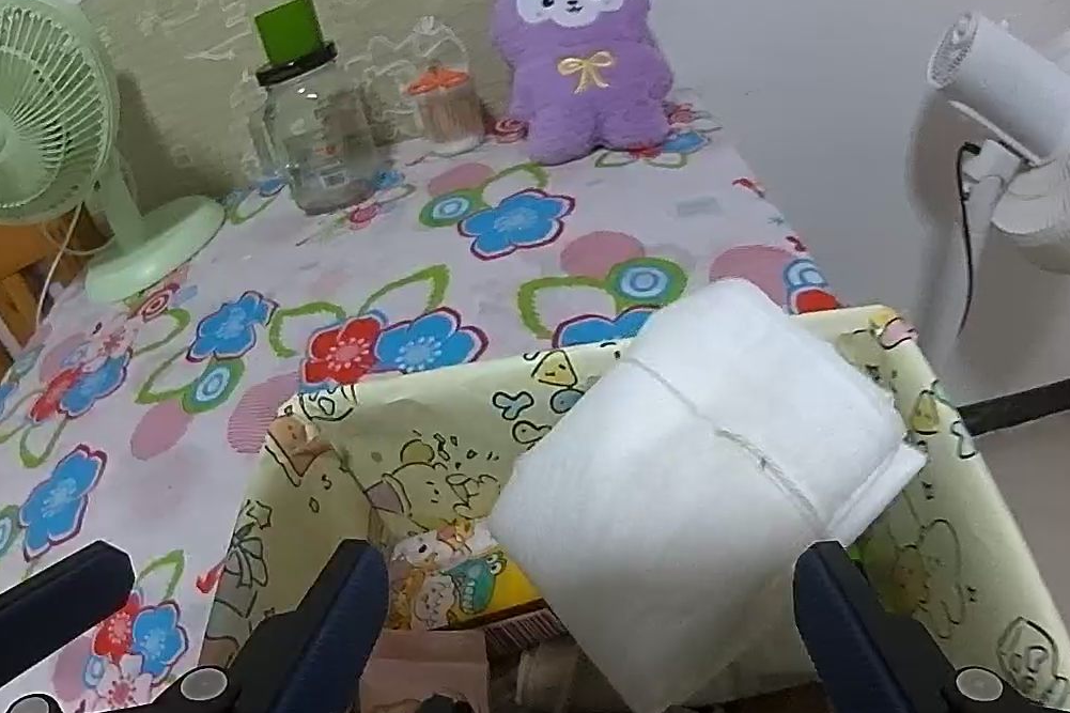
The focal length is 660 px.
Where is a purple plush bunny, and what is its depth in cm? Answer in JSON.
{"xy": [591, 77], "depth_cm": 48.3}
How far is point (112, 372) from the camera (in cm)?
41.4
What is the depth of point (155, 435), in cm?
34.8
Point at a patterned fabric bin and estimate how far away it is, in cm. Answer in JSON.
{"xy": [359, 459], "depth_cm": 20.5}
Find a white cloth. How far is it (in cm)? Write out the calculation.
Position in the image: (733, 445)
Endpoints: (570, 631), (833, 349)
Size in the image = √((833 - 570)² + (631 - 349)²) = 386 px
Real size ≈ 8.3 cm
Distance from the camera = focal length × real size / size in the image = 660 × 8.3 / 386 = 14.2 cm
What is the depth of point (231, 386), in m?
0.370
